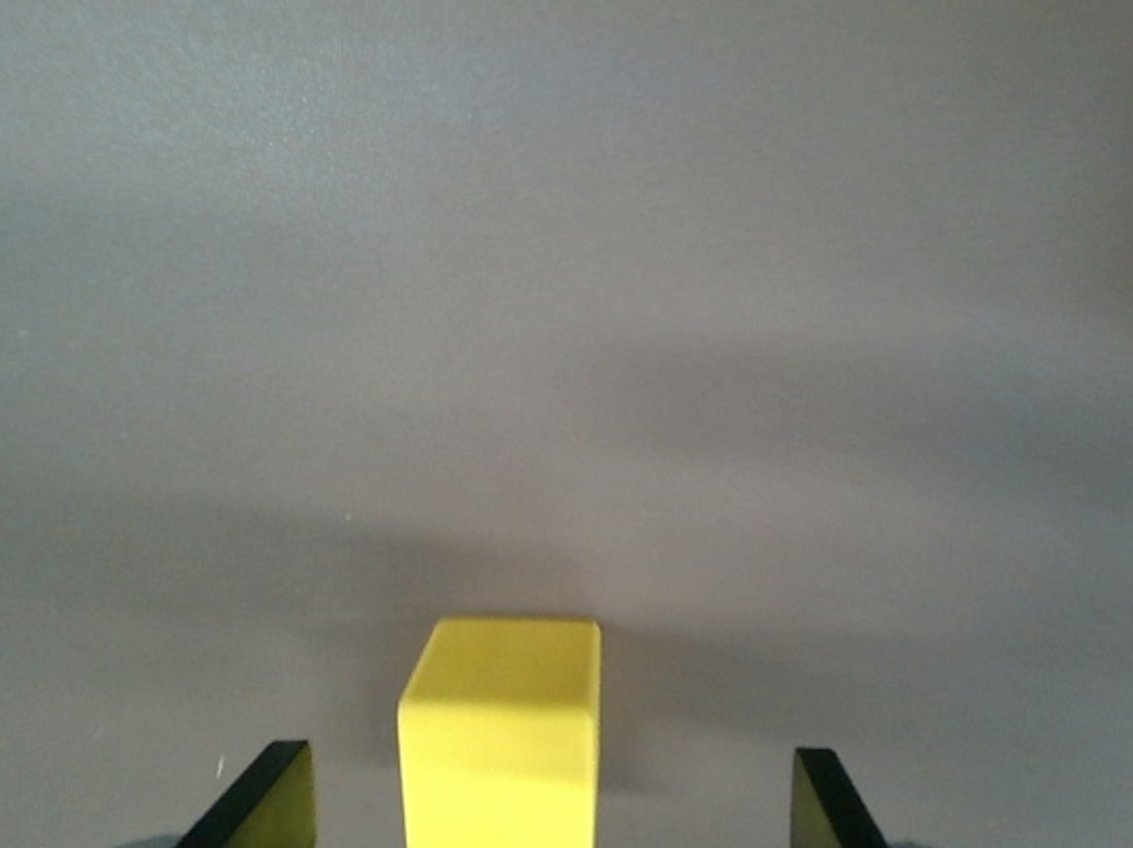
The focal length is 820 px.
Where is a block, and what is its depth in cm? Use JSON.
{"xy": [500, 748], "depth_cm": 20.4}
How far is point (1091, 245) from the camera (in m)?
0.217
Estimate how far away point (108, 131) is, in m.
0.209
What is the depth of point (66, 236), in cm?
21.6
